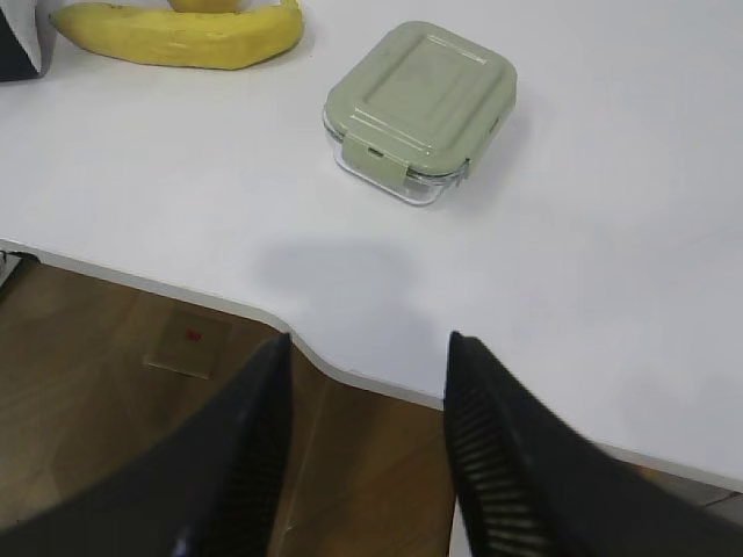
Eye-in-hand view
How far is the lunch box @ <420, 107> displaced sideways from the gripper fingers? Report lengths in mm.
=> 41 right
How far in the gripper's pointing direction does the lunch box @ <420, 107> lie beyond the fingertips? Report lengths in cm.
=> 29
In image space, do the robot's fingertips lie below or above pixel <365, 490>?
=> above
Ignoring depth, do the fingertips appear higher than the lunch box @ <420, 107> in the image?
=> no
